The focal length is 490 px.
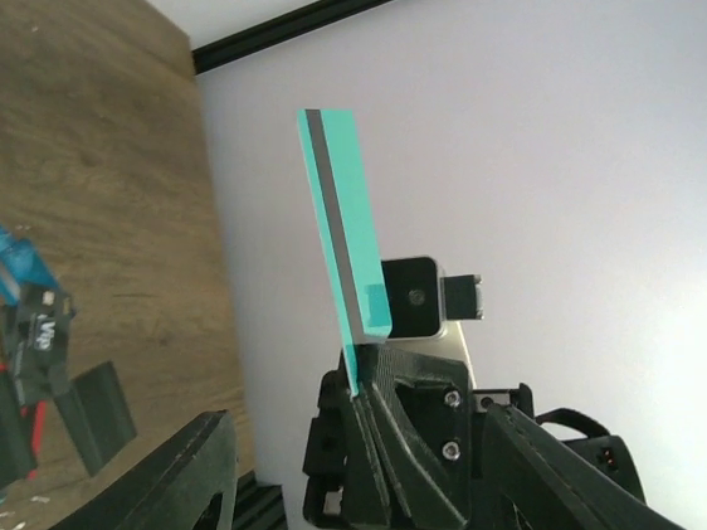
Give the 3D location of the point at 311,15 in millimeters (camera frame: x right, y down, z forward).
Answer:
(-70, -415, 812)

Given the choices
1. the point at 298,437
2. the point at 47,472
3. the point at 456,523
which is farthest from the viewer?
the point at 298,437

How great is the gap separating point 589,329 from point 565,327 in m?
0.03

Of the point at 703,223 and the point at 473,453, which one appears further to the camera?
the point at 703,223

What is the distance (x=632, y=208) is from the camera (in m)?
0.67

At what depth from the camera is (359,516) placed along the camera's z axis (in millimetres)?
187

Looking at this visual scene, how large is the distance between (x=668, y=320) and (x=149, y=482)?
2.390ft

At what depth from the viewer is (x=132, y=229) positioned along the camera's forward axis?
1.928ft

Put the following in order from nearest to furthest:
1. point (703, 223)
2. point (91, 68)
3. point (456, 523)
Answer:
point (456, 523), point (91, 68), point (703, 223)

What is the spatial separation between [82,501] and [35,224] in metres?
0.26

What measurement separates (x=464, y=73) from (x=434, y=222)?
236mm

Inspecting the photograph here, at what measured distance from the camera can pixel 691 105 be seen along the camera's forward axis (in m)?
0.66

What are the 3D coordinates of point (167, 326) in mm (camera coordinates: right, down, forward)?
(-229, 76, 608)

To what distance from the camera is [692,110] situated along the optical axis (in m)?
0.66

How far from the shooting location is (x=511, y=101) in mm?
728

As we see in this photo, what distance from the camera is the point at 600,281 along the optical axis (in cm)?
67.0

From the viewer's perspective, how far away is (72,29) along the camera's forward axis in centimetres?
56.5

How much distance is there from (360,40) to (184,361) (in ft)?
1.88

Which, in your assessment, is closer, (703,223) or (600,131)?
(703,223)

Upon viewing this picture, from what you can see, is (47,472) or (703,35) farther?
(703,35)

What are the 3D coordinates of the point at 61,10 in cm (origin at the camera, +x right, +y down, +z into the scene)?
(-33.5, -29.1, 55.7)

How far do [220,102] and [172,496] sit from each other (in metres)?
0.89

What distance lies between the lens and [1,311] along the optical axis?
41.1cm
